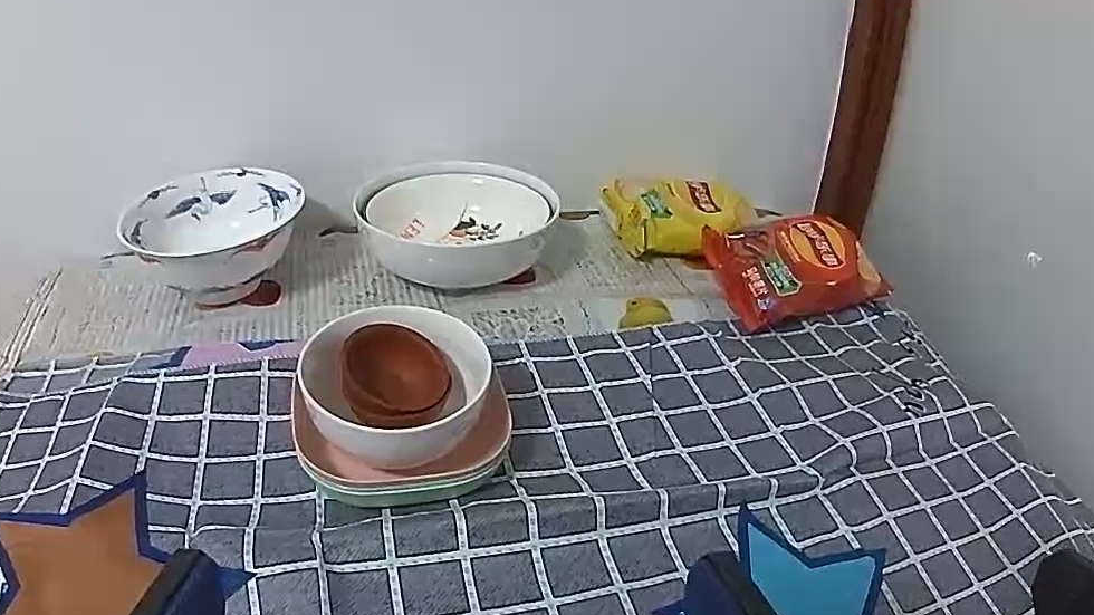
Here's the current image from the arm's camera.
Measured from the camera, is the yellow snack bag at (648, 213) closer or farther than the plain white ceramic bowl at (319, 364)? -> farther
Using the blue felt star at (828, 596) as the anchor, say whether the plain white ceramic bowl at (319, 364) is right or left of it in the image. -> left
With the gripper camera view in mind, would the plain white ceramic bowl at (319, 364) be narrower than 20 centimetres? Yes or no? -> yes
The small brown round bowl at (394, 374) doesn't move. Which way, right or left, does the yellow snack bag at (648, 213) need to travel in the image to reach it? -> left
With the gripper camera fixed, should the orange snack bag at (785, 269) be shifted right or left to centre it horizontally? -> left
